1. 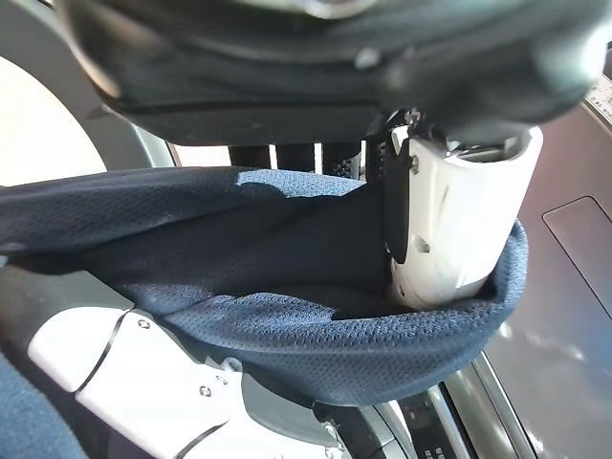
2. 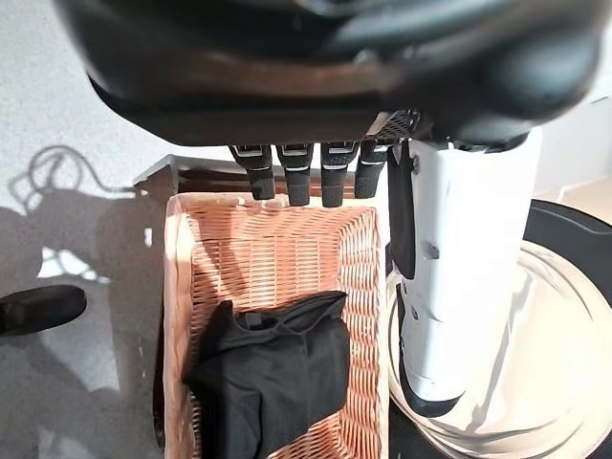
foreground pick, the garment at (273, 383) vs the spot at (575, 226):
The garment at (273, 383)
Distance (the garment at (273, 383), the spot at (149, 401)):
0.413m
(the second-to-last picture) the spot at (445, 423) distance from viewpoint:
0.233m
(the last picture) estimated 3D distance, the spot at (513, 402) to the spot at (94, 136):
0.757m
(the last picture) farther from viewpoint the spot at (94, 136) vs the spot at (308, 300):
The spot at (94, 136)
